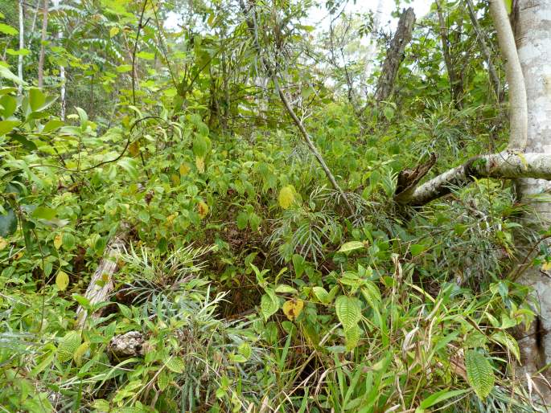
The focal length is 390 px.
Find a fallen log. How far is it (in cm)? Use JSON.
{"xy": [104, 276], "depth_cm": 215.4}
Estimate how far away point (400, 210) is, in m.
2.489
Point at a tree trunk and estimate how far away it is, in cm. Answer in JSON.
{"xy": [395, 55], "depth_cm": 401.4}
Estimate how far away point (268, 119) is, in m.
3.375
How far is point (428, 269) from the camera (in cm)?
221.7
